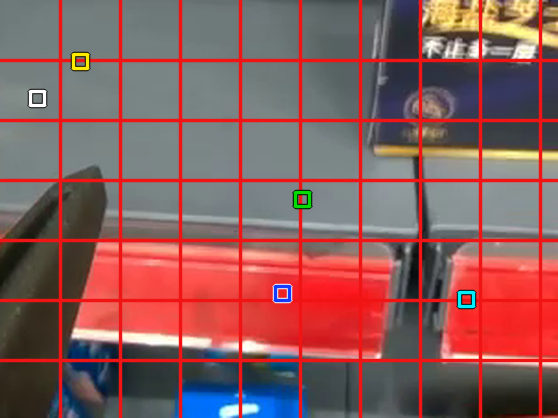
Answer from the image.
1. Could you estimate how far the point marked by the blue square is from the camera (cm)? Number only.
22.0
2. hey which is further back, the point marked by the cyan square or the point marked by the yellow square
point marked by the yellow square
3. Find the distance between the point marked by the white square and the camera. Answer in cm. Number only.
25.5
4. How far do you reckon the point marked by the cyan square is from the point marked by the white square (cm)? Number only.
19.0
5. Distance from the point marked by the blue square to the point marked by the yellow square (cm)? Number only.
14.1
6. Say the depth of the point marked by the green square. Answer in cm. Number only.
21.6
